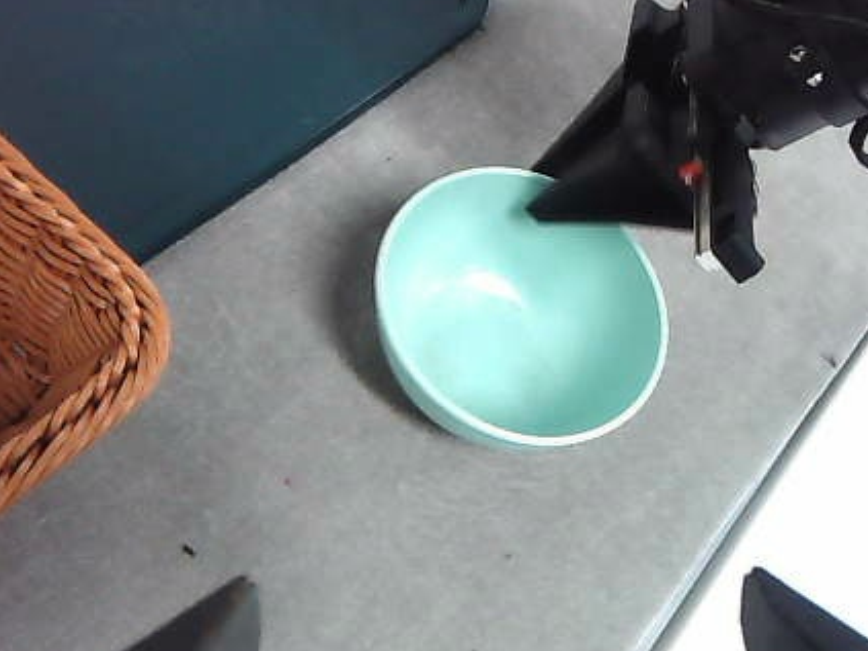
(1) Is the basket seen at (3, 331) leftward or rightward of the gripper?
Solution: Left, I think.
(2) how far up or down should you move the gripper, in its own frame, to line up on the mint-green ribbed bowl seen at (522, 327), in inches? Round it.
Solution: Move the gripper 2 inches down.
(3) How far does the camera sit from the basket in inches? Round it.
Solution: The camera is 13 inches from the basket.
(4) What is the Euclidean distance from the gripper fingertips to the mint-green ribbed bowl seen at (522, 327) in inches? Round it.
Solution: My estimate: 12 inches.
